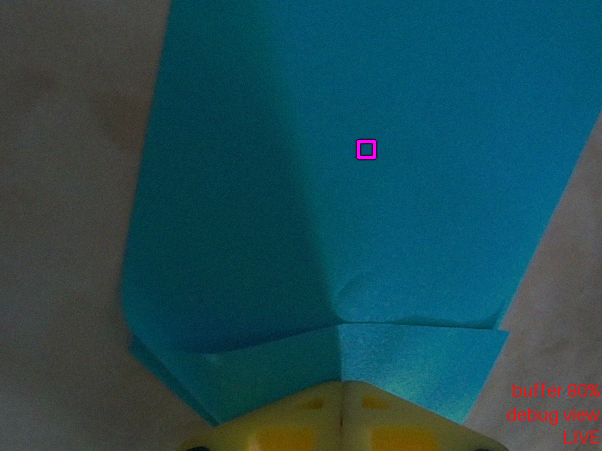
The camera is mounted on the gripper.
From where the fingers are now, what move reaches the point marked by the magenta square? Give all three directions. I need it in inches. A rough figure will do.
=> right by 0, up by 2, forward by 0
